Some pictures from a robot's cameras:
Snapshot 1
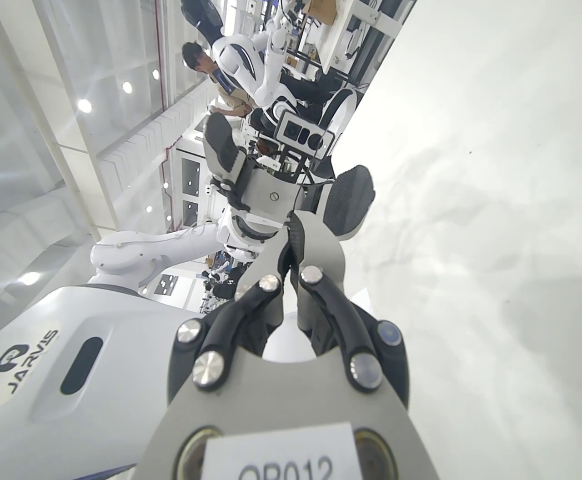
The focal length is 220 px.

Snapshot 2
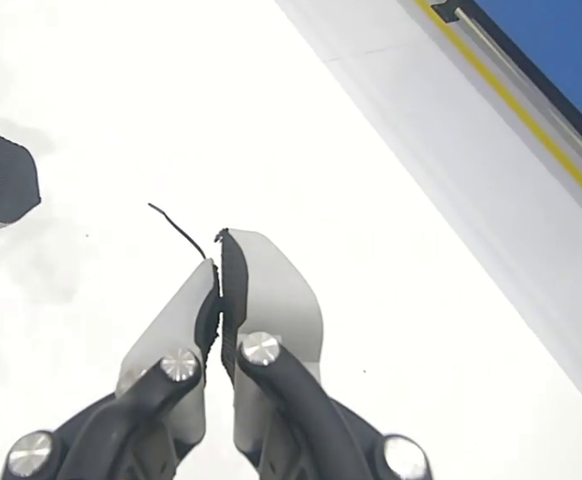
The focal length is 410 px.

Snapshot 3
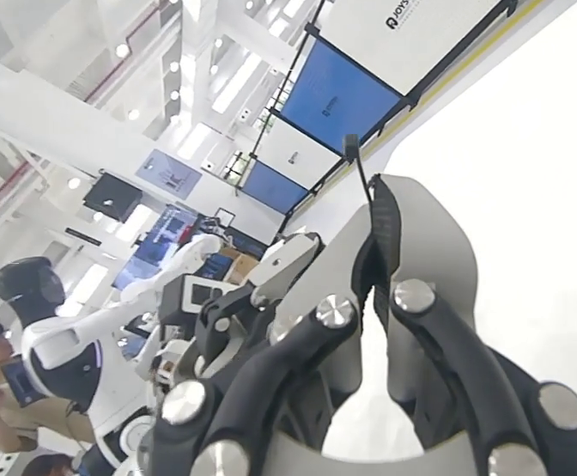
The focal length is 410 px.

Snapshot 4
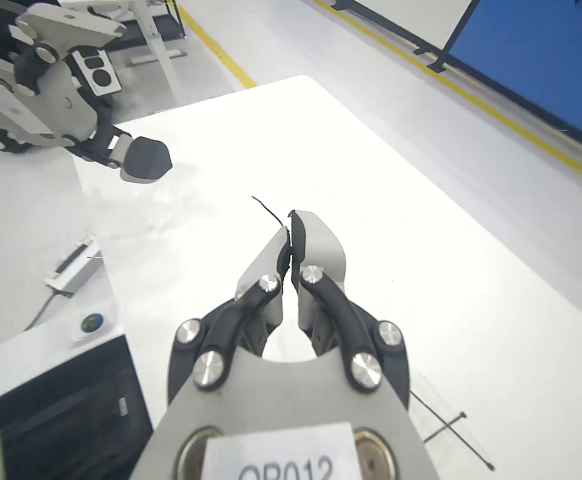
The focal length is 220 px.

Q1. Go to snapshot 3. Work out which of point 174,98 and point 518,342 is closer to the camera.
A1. point 518,342

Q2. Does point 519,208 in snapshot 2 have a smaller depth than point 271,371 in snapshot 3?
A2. no

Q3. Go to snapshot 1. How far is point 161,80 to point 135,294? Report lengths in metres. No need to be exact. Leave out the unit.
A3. 5.71

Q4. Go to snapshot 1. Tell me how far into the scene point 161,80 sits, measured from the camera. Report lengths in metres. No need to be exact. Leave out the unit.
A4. 4.31

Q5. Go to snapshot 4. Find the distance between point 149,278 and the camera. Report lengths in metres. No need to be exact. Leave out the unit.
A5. 0.30

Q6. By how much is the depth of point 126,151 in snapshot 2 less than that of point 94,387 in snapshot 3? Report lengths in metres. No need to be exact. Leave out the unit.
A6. 1.36

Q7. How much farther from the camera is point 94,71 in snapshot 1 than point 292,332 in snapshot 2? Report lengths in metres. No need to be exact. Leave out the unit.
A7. 3.01

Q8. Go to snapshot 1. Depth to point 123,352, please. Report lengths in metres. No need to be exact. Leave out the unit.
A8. 0.32

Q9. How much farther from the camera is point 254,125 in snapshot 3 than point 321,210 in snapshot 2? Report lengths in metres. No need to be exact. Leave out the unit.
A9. 5.87

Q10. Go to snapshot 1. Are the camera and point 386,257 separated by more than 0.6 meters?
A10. no

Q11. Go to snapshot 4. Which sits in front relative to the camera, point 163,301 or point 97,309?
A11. point 163,301

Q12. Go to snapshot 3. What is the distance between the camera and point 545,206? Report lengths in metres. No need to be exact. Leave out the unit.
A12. 0.27

